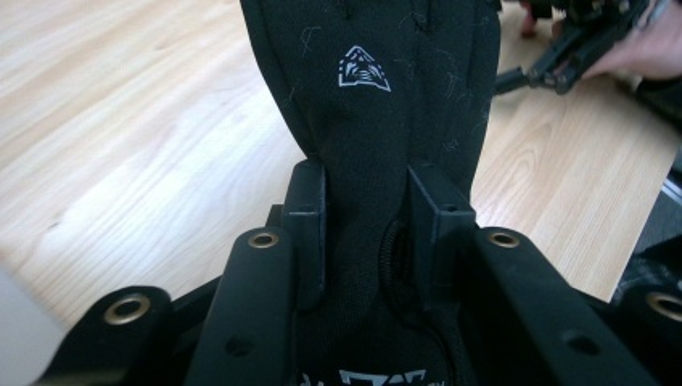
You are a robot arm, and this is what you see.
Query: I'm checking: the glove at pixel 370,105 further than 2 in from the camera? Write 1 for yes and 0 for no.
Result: 1
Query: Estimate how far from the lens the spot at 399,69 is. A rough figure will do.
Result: The camera is 0.11 m from the spot at 399,69.
